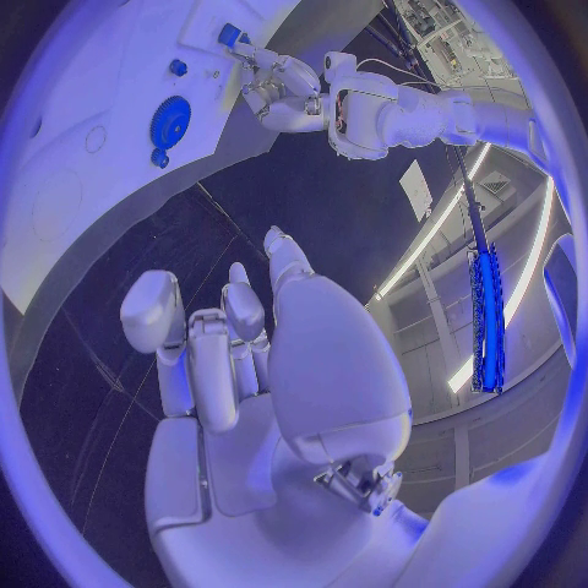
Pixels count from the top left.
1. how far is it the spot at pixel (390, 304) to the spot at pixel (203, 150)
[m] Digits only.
3.385
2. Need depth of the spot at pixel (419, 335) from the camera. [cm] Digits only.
226.7
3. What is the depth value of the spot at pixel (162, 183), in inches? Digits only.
8.0
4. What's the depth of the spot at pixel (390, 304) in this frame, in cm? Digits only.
283.8
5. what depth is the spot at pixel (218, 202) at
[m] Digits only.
0.817
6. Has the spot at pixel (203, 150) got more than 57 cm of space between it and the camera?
no
